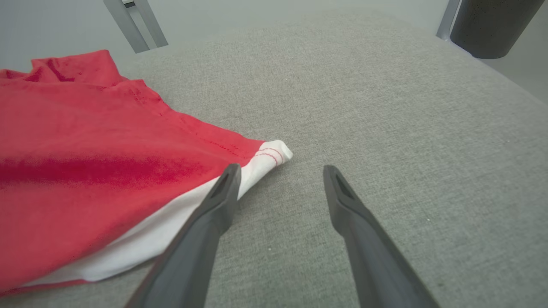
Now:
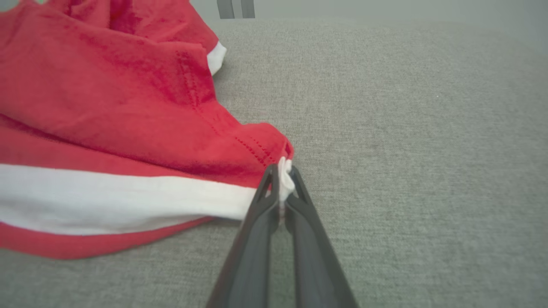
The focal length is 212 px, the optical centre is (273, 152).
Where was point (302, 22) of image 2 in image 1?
[188, 44]
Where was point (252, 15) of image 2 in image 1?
[165, 43]
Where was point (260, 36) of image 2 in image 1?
[150, 66]
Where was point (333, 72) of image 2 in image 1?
[207, 82]
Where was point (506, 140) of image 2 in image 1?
[335, 98]
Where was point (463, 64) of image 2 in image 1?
[314, 46]
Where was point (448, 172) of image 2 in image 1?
[284, 135]
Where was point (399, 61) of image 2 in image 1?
[262, 58]
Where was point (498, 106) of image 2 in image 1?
[335, 73]
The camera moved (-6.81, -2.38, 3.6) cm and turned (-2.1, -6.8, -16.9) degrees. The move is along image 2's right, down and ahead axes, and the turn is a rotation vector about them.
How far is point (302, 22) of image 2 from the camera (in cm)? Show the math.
In image 1: (188, 44)
Lens distortion: small
Corrected for the turn = (188, 44) rotated by (2.1, 6.8, 16.9) degrees = (249, 21)
Disparity in x = 249 - 302 = -53 px
Pixels from centre = 249 - 273 = -24 px
Depth = (focal length * move right - pixels from centre * move ahead) / disparity = (212 * (-6.81) - (-24) * 3.6) / (-53) = (-1443.72 - (-86.4)) / (-53) = -1357.32 / (-53) = 25.6 cm
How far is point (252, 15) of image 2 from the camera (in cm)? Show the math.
In image 1: (165, 43)
Lens distortion: small
Corrected for the turn = (165, 43) rotated by (2.1, 6.8, 16.9) degrees = (229, 15)
Disparity in x = 229 - 252 = -23 px
Pixels from centre = 229 - 273 = -44 px
Depth = (focal length * move right - pixels from centre * move ahead) / disparity = (212 * (-6.81) - (-44) * 3.6) / (-23) = (-1443.72 - (-158.4)) / (-23) = -1285.32 / (-23) = 55.9 cm
